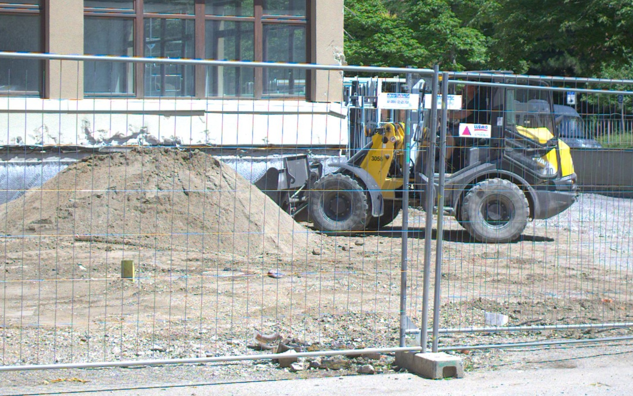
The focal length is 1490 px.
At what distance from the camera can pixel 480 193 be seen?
2114 cm

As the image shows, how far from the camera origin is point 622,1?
38661 mm

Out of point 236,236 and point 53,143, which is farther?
point 53,143

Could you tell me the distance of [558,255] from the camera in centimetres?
1992

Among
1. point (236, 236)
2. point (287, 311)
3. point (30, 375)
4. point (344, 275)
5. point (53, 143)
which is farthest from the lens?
point (53, 143)

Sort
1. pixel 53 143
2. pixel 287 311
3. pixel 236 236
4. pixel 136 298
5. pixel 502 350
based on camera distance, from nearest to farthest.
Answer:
pixel 502 350
pixel 287 311
pixel 136 298
pixel 236 236
pixel 53 143

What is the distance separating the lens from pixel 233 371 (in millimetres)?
9947

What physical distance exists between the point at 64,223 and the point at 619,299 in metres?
7.71

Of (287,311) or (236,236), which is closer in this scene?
(287,311)

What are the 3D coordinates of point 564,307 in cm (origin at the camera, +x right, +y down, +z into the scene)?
(221, 97, 1323)

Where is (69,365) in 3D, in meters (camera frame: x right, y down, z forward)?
(-1.65, 1.11, 9.94)

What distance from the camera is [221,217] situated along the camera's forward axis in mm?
19066

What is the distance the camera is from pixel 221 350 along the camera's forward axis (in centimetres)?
1057

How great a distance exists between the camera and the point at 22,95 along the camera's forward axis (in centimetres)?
2844

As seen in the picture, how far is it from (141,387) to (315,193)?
13.4 meters

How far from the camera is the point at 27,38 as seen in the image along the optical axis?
31.4 meters

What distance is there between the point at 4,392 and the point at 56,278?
6119 millimetres

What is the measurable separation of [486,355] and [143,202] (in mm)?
9957

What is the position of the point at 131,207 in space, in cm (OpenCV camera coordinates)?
(-240, 13, 1929)

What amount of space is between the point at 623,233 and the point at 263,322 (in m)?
12.1

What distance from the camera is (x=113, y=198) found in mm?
19424

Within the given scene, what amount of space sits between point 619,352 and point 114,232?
933 centimetres

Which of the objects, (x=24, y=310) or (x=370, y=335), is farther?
(x=24, y=310)
